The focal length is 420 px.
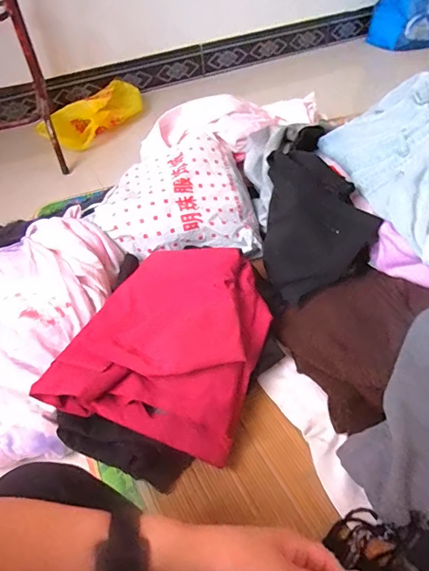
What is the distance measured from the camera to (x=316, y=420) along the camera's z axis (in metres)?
0.620

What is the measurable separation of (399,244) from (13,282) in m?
0.616

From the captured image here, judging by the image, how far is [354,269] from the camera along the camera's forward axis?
0.701 metres

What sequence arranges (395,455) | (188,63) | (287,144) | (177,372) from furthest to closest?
(188,63) > (287,144) > (177,372) > (395,455)

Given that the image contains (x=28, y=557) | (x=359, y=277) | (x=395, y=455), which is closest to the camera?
(x=28, y=557)

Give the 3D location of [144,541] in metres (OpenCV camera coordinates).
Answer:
(-0.050, 0.184, 0.304)

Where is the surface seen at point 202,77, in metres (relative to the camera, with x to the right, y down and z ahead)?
(-0.045, -0.783, 1.597)

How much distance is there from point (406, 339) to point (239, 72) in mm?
1400

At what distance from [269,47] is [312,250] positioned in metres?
1.263

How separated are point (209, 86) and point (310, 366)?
4.371 ft

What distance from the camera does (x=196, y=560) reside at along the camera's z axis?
302 millimetres

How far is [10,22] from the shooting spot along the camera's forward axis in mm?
1064

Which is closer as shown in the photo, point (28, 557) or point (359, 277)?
point (28, 557)

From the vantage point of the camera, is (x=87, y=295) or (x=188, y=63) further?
(x=188, y=63)

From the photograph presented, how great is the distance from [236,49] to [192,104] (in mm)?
785

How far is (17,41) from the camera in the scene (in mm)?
1153

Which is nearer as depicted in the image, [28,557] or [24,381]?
[28,557]

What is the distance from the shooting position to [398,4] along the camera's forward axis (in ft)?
5.208

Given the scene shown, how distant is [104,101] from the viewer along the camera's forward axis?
1294 mm

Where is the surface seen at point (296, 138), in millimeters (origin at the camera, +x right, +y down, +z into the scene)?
(166, -299, 861)

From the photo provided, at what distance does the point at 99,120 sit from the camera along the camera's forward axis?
1231 millimetres

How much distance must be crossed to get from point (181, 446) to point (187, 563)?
266mm

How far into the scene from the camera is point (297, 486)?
572 millimetres
